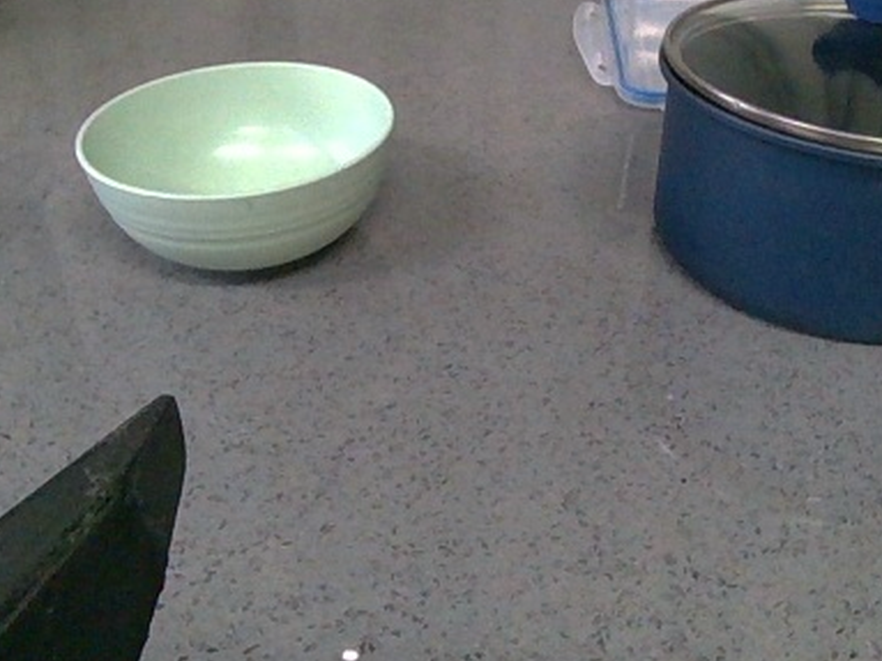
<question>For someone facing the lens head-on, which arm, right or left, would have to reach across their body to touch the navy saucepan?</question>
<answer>right</answer>
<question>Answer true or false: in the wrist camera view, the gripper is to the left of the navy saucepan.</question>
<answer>true</answer>
